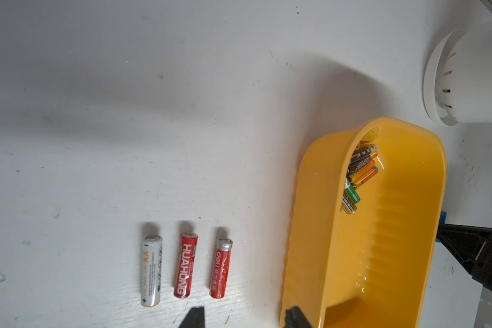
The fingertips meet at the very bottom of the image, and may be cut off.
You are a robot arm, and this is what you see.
Is the red battery at (223, 245) leftward or rightward of the gripper? left
Is the shallow yellow plastic box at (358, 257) leftward or rightward of the gripper? right
What is the depth value of the red battery at (223, 245) in mm? Digits only. 188
Along the gripper's forward direction, how far do the fingertips have left to the shallow yellow plastic box in mm? Digits only. 156
